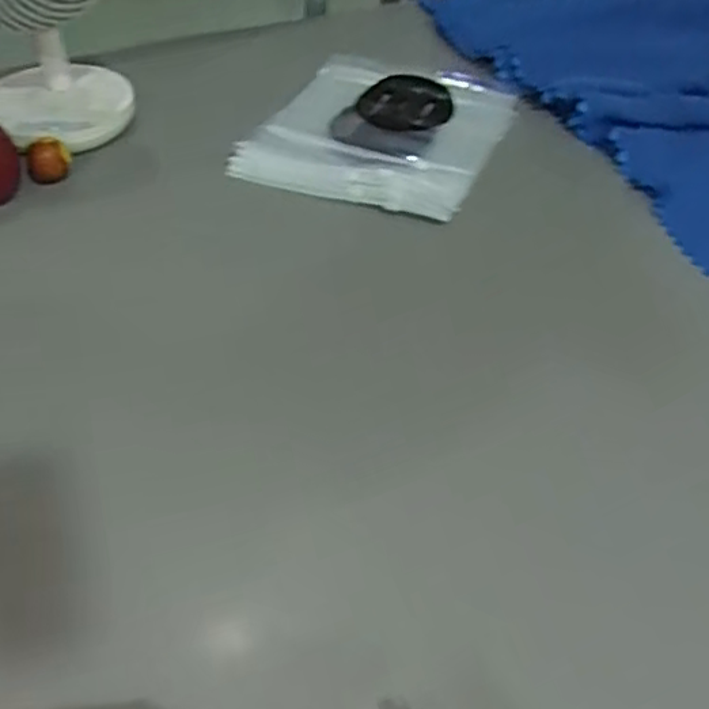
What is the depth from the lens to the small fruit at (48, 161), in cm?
63.0
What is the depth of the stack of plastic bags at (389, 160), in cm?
69.4
